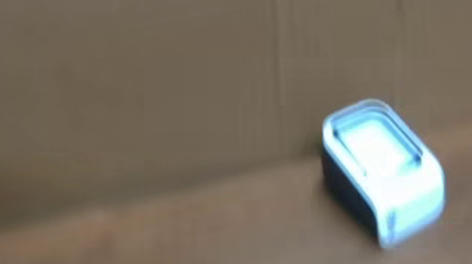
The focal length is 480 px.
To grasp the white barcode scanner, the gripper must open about 0.108 m.
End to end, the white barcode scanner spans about 0.155 m.
